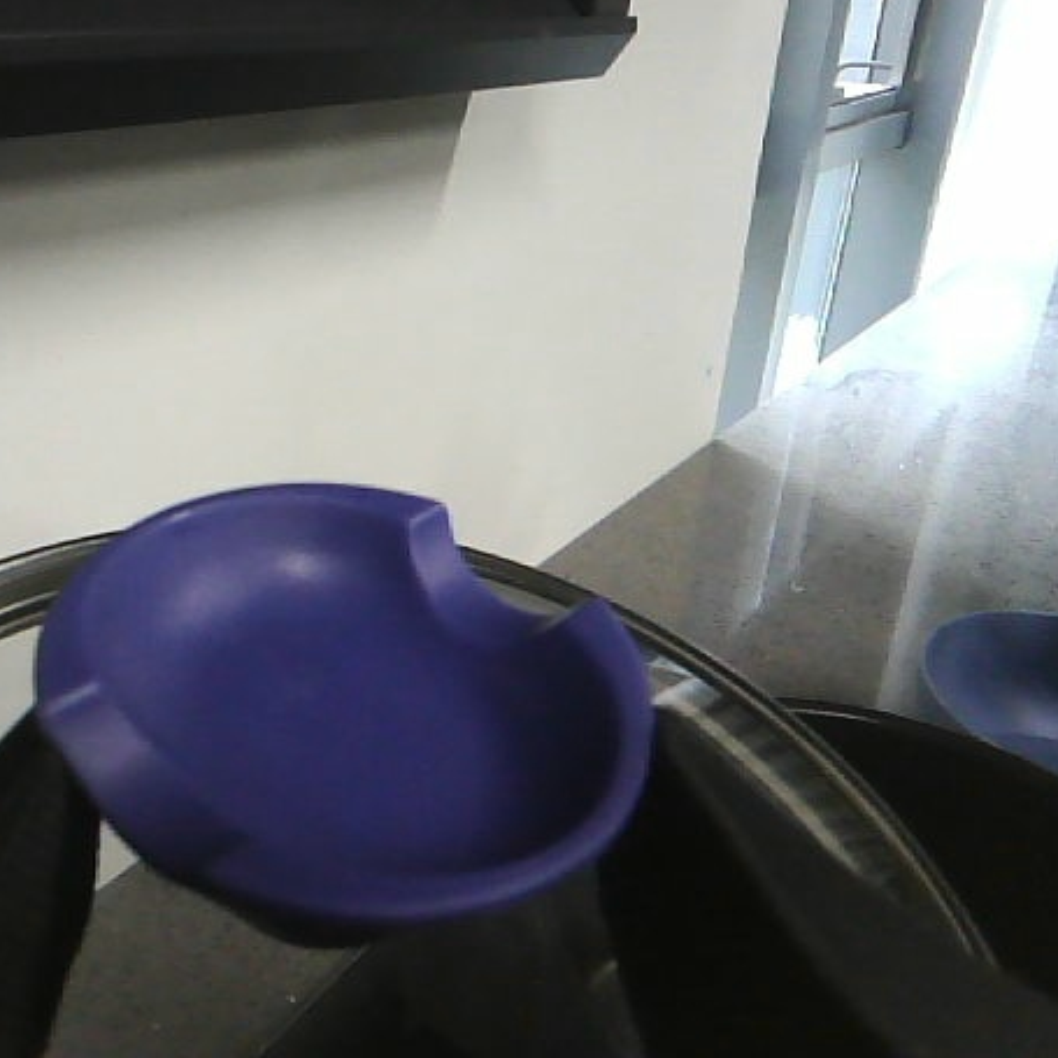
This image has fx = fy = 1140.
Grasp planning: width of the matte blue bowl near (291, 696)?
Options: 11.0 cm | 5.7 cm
5.7 cm
